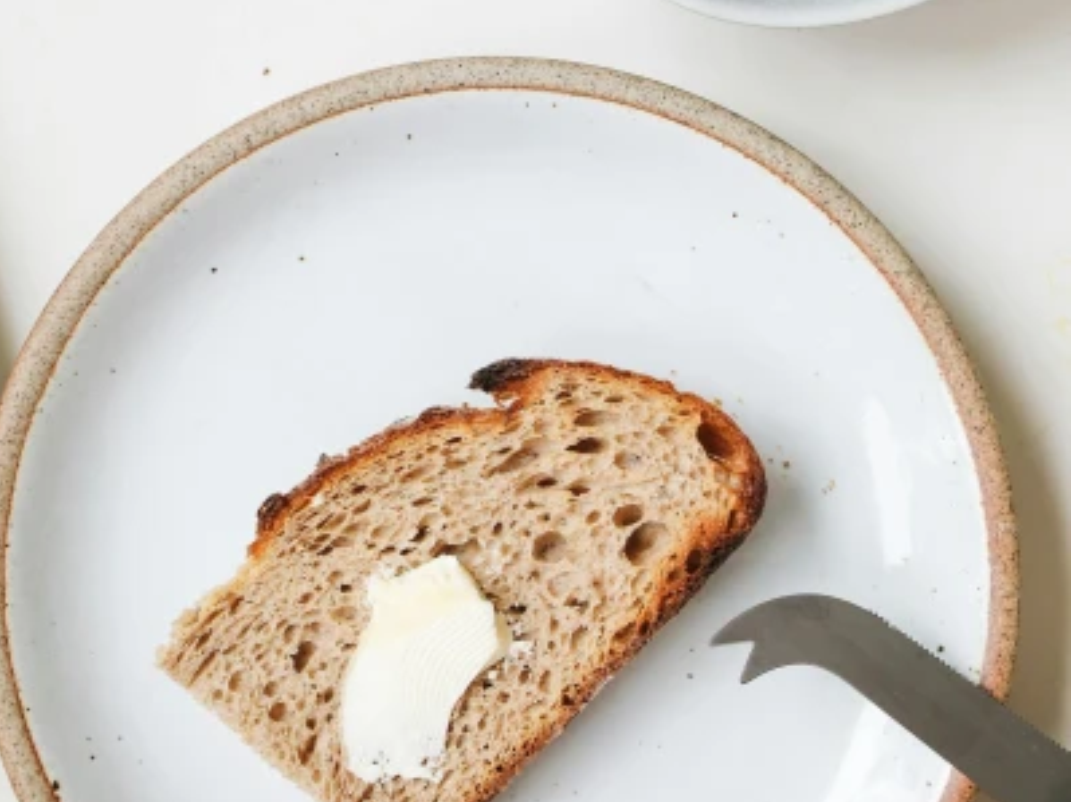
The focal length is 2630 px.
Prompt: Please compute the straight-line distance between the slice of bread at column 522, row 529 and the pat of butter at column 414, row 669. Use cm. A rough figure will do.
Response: ~4 centimeters

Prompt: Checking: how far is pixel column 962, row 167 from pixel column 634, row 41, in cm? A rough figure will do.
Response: ~7 centimeters

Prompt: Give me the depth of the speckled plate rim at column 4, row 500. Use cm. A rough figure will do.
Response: ~54 centimeters

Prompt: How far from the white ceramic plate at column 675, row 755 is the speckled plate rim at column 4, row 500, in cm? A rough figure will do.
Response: ~15 centimeters

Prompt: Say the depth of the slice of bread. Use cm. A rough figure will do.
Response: ~54 centimeters

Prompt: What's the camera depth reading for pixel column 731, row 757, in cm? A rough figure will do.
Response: ~54 centimeters

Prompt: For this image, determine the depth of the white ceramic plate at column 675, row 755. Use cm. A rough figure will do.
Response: ~54 centimeters

